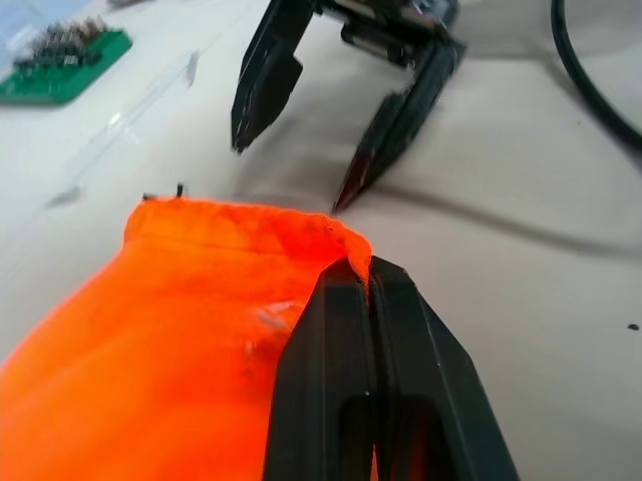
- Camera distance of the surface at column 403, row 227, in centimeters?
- about 14.8 cm
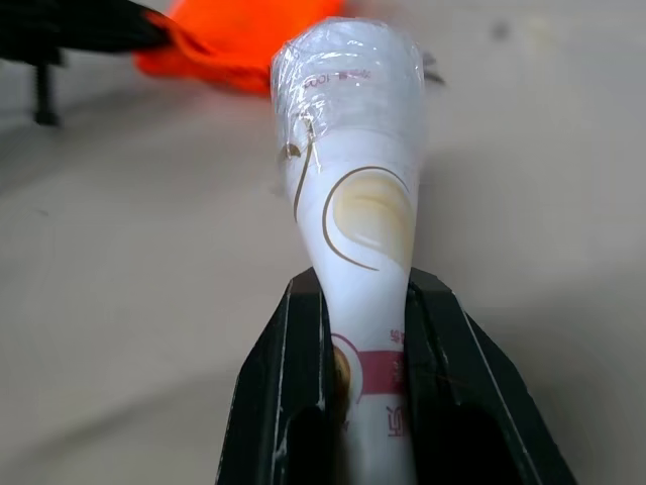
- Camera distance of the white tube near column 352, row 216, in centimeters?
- about 7.4 cm
